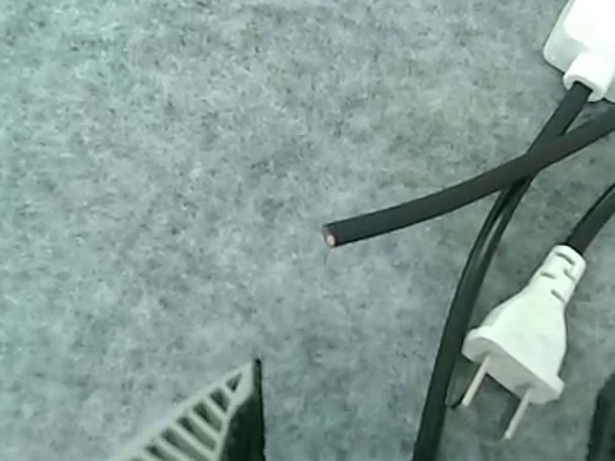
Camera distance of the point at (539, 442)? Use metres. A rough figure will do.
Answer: 0.15 metres
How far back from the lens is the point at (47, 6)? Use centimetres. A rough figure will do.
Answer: 15 centimetres
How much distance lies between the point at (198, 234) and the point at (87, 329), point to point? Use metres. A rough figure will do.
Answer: 0.03 metres
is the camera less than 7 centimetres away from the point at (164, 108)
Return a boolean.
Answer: false
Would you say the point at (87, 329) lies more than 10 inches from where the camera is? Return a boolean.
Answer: false
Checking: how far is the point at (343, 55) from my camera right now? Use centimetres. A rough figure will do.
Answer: 16 centimetres
